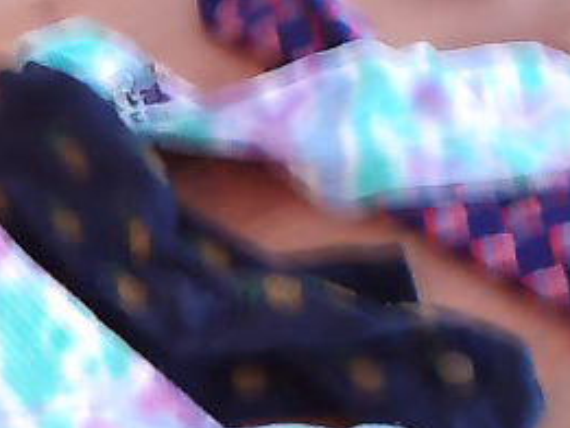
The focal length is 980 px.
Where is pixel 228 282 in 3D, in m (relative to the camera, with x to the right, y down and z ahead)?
(-0.022, 0.027, 0.392)

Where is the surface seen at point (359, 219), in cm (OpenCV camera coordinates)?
(3.4, 0.3, 46.2)

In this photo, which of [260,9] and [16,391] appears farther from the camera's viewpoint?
[260,9]

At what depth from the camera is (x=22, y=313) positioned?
38.3 cm

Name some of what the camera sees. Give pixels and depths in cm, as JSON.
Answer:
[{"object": "dotted sock", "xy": [239, 302], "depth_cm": 39.0}]

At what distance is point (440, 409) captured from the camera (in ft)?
1.27

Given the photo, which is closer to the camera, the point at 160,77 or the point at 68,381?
the point at 68,381

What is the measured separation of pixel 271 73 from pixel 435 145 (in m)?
0.09

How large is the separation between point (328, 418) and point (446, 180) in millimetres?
132

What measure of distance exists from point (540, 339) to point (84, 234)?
202 mm

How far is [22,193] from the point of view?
40.8 cm

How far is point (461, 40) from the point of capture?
0.53m

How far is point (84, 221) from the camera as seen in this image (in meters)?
0.40

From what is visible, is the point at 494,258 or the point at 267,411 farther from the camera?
the point at 494,258

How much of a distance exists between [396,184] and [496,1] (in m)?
0.14

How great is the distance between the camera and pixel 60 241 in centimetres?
39.9

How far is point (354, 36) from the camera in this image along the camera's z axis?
0.50 meters

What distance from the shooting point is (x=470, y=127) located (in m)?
0.47
